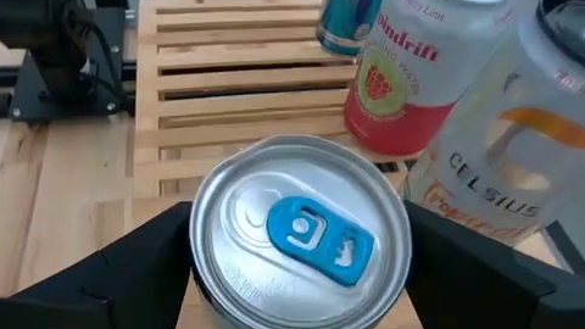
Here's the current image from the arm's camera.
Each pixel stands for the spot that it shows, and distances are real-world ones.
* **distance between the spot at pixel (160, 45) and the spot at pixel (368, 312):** 29.8 centimetres
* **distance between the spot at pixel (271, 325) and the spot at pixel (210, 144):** 20.1 centimetres
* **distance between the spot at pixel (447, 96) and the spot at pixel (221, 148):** 14.5 centimetres
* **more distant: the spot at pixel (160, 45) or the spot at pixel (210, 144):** the spot at pixel (160, 45)
